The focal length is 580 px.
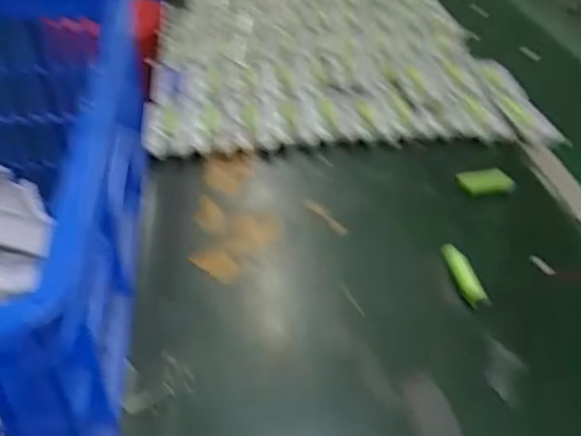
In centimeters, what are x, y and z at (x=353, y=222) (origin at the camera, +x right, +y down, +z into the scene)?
(5.8, 0.4, 53.2)

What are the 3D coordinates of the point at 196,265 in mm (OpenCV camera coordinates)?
(-80, 40, 492)

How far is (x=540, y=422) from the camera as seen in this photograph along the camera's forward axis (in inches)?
15.02

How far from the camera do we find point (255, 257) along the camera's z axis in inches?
19.74

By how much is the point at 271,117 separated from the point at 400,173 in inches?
6.42

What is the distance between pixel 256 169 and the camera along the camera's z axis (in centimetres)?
62.0

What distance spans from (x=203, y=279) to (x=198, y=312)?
0.131 feet

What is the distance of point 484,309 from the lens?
0.454 metres

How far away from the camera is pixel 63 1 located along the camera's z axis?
611 millimetres

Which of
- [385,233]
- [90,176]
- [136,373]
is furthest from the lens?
[90,176]

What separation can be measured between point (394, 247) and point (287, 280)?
0.321ft

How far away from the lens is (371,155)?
61.8 centimetres

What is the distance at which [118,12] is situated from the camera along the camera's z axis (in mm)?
636

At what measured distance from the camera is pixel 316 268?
19.53 inches

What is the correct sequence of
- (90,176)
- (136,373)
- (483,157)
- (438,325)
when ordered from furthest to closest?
(90,176) → (483,157) → (438,325) → (136,373)

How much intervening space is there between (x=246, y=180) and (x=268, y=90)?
0.182 m

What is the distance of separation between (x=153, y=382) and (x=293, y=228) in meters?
0.201

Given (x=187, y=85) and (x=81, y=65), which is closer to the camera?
(x=81, y=65)

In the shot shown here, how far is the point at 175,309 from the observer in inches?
17.56

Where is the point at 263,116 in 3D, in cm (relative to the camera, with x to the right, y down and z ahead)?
(-3.0, -11.5, 65.4)

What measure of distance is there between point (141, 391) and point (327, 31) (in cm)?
60.8

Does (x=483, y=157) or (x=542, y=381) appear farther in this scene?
(x=483, y=157)

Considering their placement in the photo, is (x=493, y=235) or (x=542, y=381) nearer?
(x=542, y=381)
